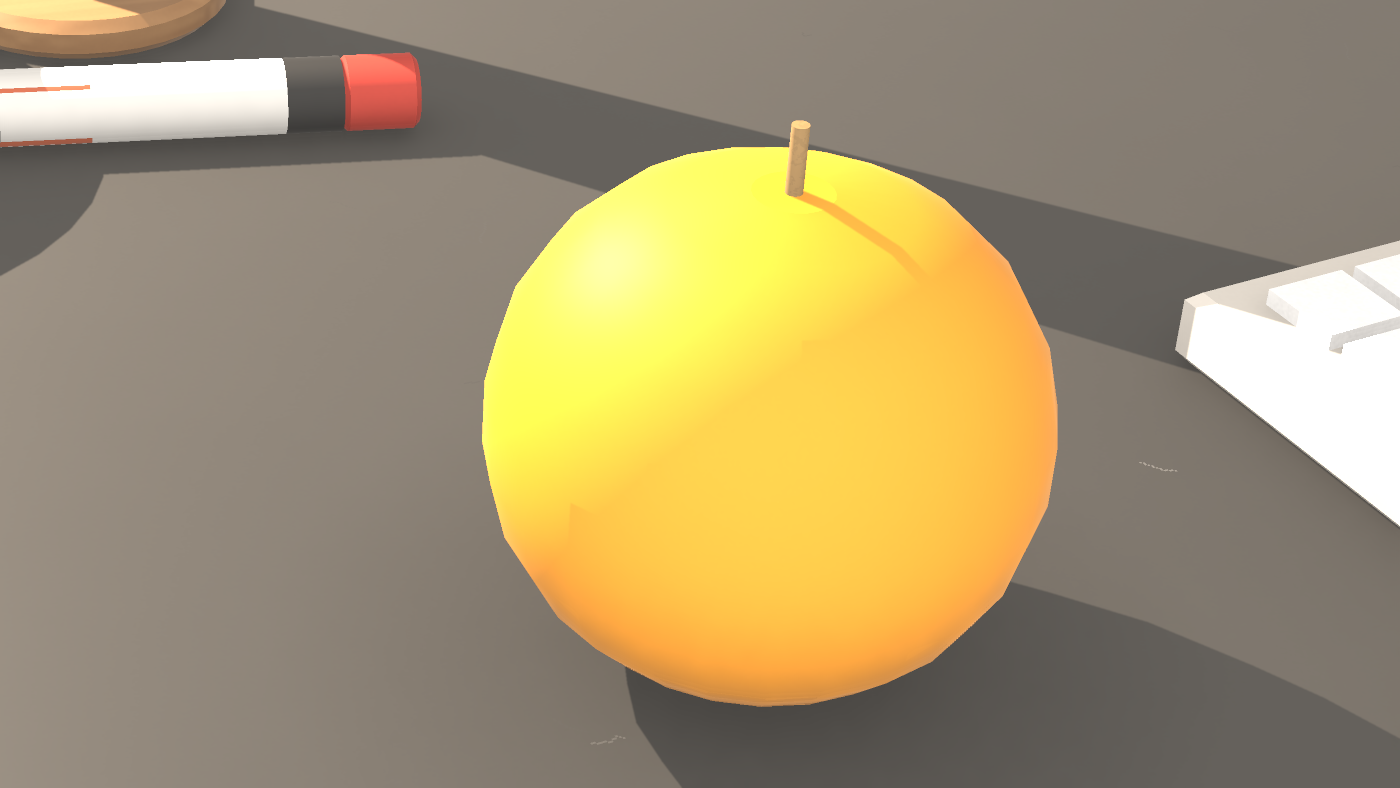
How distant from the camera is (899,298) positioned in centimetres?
40.0

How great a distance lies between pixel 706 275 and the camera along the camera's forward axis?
0.400 meters

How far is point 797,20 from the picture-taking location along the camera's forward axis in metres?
0.627

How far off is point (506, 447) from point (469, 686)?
0.136ft

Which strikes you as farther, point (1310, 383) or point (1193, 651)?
point (1310, 383)

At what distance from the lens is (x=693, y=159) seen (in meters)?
0.425

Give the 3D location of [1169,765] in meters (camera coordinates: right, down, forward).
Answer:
(0.066, 0.052, 0.433)

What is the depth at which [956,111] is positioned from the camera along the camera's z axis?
599mm

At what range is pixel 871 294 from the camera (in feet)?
1.310

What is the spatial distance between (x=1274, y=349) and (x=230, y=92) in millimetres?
193

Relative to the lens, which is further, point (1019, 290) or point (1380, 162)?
point (1380, 162)

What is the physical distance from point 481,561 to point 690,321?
0.081m

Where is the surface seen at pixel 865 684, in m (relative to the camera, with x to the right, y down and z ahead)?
(0.023, 0.040, 0.419)

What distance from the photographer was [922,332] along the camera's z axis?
39.9 centimetres

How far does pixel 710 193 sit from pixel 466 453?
91 mm

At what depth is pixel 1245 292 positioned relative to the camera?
0.519 m

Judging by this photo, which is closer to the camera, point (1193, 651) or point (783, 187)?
point (783, 187)

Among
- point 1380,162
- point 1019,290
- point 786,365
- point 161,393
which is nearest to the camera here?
point 786,365

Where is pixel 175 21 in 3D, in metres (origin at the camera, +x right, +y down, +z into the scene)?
(-0.101, -0.072, 0.594)

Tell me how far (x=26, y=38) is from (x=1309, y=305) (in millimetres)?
247

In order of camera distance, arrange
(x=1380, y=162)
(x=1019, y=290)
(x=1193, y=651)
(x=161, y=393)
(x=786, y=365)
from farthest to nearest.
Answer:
(x=1380, y=162), (x=161, y=393), (x=1193, y=651), (x=1019, y=290), (x=786, y=365)

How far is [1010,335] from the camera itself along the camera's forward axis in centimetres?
41.1

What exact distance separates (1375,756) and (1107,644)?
0.043 meters
